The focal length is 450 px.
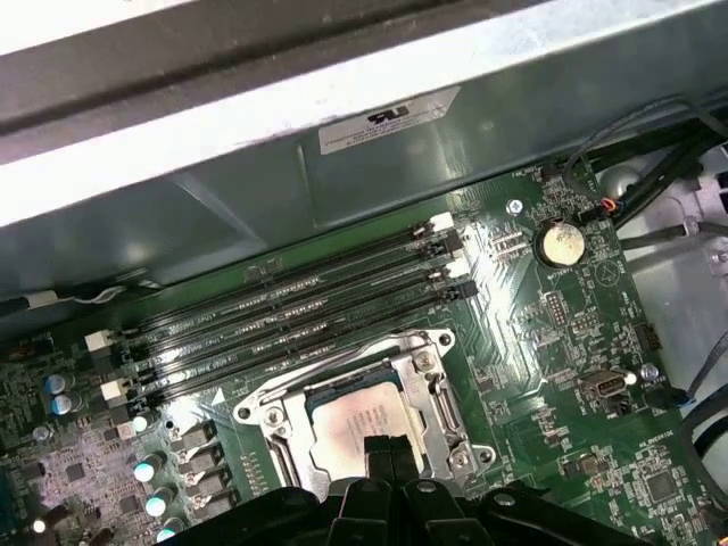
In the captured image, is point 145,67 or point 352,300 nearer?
point 145,67

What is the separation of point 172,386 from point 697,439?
9.87 inches

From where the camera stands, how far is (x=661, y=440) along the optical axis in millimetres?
211

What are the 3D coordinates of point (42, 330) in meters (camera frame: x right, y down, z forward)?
(-0.137, 0.023, 0.192)

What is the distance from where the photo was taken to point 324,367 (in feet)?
0.648

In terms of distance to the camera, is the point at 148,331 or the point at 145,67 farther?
the point at 148,331

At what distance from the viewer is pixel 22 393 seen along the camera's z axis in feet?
0.623

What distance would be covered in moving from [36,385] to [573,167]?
0.260 meters

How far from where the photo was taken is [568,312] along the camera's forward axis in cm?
21.0

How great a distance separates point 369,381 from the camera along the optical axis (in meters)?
0.195

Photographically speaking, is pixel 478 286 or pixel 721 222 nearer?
pixel 478 286

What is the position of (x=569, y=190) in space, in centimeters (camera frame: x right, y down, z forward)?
(9.8, -4.1, 21.3)

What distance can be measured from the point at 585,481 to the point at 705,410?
0.060 meters

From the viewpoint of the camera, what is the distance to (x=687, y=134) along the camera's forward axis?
0.750 feet

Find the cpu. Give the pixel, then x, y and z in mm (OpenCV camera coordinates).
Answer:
(355, 430), at (-3, 65, 191)

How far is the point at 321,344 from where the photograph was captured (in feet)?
0.650

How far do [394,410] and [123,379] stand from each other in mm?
111

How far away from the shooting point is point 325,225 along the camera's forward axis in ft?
0.629
